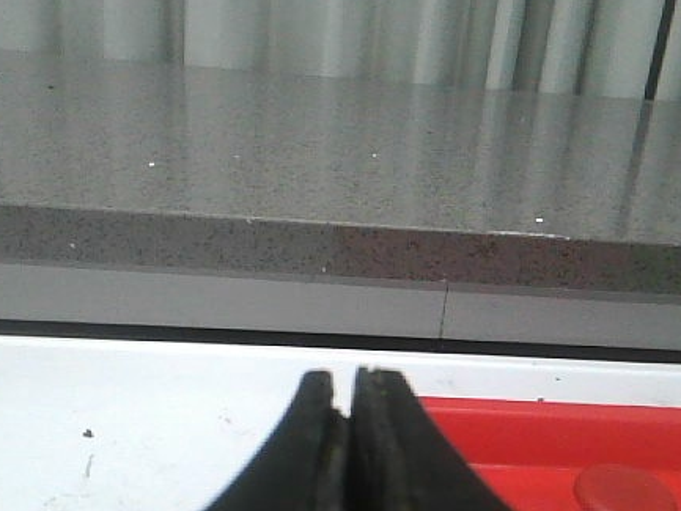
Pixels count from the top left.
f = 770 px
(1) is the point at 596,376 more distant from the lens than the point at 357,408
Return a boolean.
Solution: true
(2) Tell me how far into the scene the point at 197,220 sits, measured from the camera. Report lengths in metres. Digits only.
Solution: 0.515
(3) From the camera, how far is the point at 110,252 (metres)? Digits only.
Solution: 0.525
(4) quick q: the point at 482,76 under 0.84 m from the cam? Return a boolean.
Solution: false
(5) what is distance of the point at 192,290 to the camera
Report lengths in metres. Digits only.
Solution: 0.542
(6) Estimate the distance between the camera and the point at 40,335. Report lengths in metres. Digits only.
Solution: 0.548
